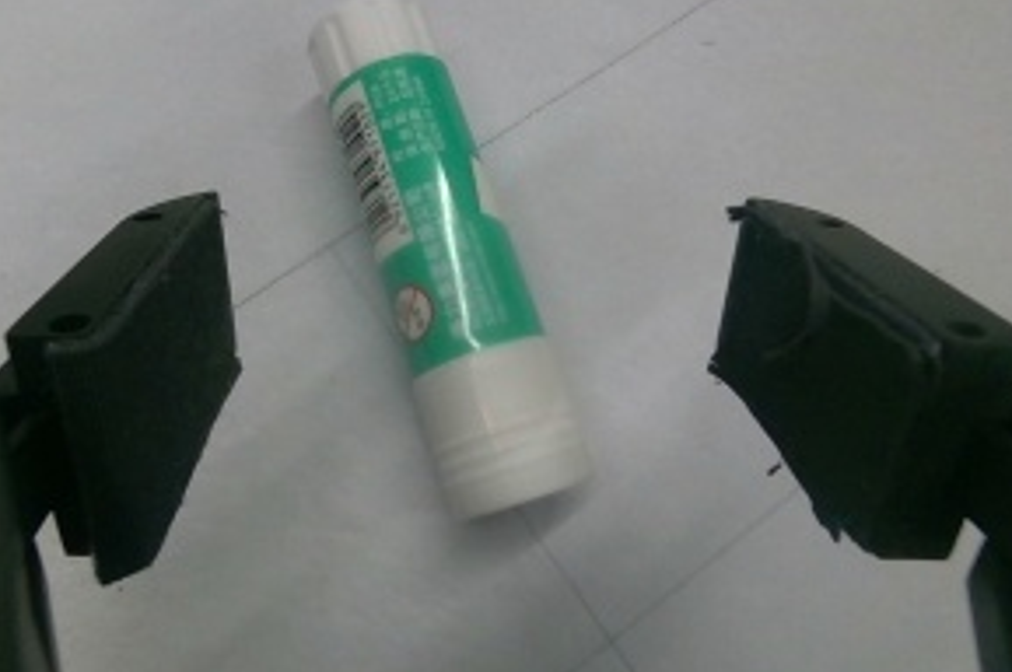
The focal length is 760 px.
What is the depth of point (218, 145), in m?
0.160
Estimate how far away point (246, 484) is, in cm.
14.4
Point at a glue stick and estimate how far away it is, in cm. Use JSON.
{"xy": [442, 250], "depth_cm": 12.9}
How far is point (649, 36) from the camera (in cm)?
16.7
